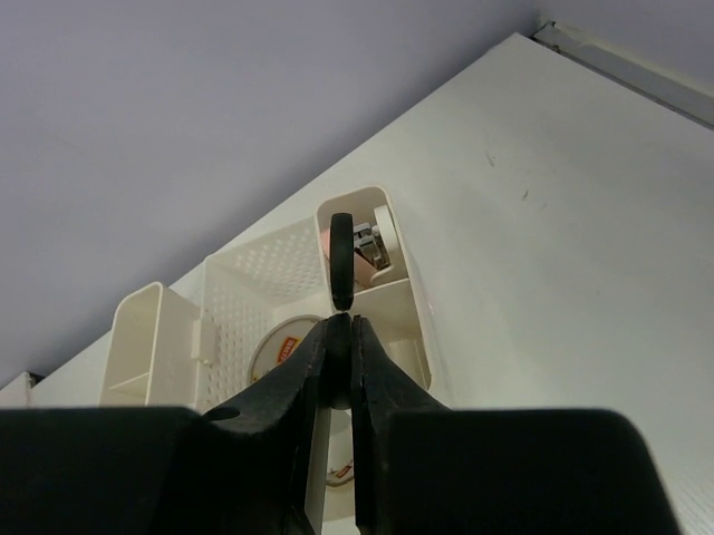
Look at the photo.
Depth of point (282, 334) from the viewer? 35.7 centimeters
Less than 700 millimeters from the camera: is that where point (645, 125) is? Yes
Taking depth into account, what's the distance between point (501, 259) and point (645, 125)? 17.1 centimeters
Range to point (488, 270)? 36.0 centimeters
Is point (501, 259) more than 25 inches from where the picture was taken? No
